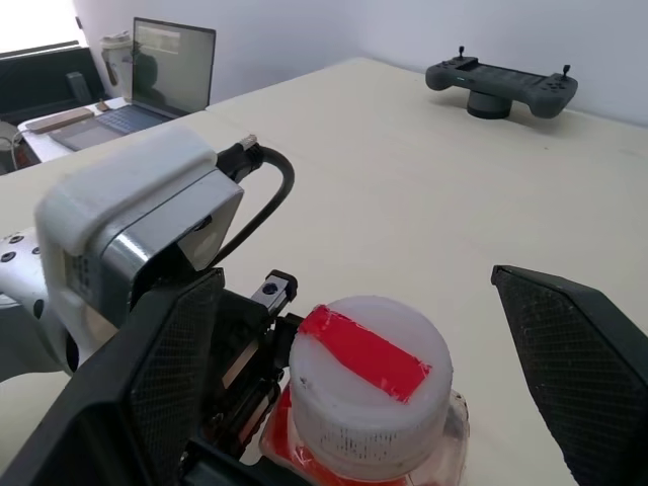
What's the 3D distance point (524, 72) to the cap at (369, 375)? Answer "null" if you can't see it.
62.3 cm
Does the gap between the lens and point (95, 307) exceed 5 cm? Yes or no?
yes
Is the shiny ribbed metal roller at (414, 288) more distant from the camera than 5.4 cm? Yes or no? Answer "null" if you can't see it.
null
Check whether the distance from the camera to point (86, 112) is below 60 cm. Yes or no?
no
